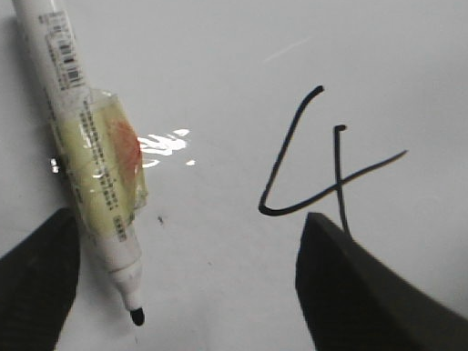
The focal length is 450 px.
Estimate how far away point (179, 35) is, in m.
0.179
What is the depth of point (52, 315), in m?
0.093
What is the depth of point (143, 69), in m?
0.174
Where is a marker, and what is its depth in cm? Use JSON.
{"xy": [87, 151], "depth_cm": 15.2}
